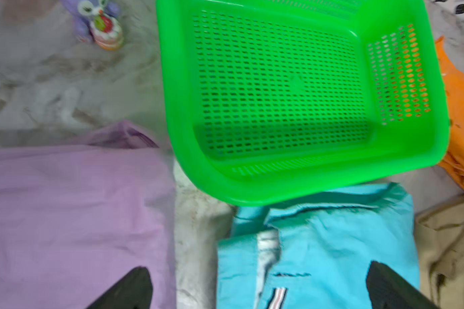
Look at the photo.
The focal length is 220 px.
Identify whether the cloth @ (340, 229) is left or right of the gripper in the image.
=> Pretty sure it's right.
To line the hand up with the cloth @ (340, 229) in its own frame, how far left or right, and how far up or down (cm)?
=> It's 9.6 cm to the right and 11.9 cm down in the gripper's frame.
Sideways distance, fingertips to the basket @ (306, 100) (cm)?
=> Something like 6.6 cm to the right.
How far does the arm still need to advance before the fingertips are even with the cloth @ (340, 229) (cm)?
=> 13.5 cm.
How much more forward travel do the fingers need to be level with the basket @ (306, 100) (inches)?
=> Around 9.8 in to go.
